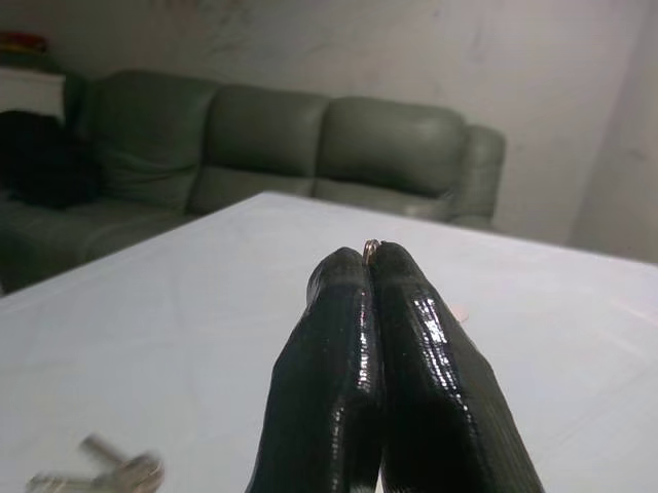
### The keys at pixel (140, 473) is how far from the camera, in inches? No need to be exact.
It's about 9 in away.

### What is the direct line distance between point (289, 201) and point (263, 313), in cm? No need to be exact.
About 49 cm apart.

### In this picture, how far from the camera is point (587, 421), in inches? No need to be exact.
The camera is 12 in from point (587, 421).

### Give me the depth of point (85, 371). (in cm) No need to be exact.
It's about 29 cm away.

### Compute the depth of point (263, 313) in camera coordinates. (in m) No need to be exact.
I'd estimate 0.40 m.

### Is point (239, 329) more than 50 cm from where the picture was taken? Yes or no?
No

